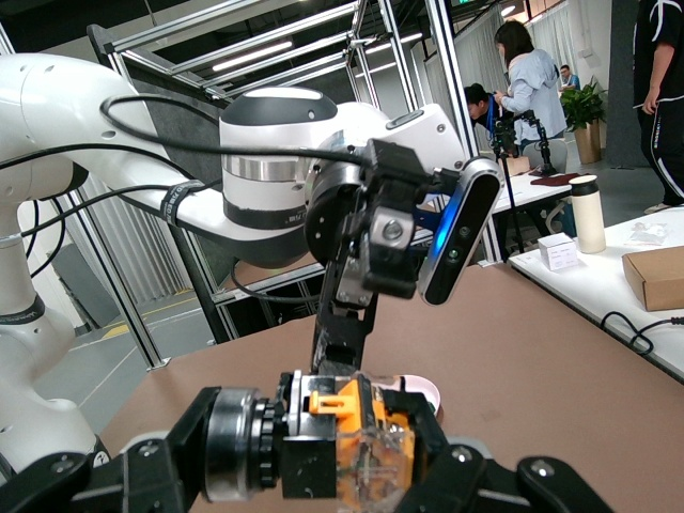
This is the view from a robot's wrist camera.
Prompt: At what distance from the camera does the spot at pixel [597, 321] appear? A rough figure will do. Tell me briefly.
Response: About 0.86 m from the camera.

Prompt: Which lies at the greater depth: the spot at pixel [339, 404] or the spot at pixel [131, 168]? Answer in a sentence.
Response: The spot at pixel [131, 168], it's more distant.

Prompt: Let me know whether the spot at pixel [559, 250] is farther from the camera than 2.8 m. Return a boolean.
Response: false

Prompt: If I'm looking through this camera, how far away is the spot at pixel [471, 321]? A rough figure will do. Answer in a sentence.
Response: The spot at pixel [471, 321] sits about 1.01 m away.

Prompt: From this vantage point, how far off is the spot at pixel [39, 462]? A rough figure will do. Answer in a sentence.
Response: It's about 0.10 m away.

